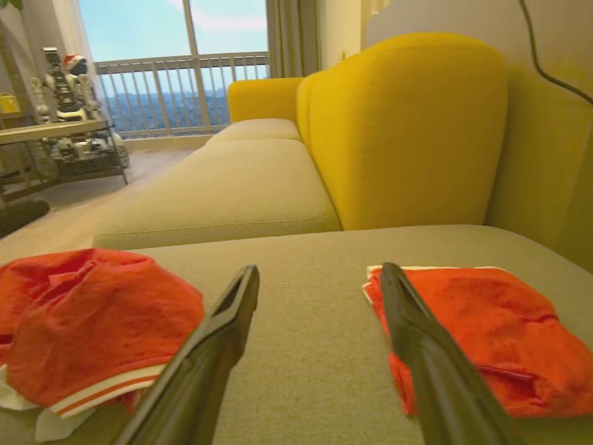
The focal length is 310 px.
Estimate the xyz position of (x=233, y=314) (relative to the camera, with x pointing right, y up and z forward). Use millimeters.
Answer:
(-18, -26, 90)

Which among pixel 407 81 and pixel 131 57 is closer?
pixel 407 81

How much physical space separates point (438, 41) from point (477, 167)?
0.240 metres

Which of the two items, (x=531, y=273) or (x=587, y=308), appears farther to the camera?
(x=531, y=273)

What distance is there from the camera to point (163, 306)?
0.807 feet

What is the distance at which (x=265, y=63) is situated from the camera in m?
3.507

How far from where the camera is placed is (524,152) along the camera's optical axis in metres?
0.519

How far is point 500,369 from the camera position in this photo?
20.3 centimetres

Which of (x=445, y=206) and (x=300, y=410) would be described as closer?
(x=300, y=410)

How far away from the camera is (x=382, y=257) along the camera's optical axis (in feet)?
1.345

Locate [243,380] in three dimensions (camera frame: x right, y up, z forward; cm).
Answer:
(-4.2, -12.7, 25.1)

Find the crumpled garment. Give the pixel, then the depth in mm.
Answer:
(73, 316), 223 mm

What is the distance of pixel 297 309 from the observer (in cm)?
32.2

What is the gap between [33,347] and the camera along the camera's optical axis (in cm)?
22.2

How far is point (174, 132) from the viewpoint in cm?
381.8

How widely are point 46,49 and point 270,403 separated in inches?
123.95

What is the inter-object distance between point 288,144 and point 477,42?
92.3 cm

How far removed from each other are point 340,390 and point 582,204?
484mm
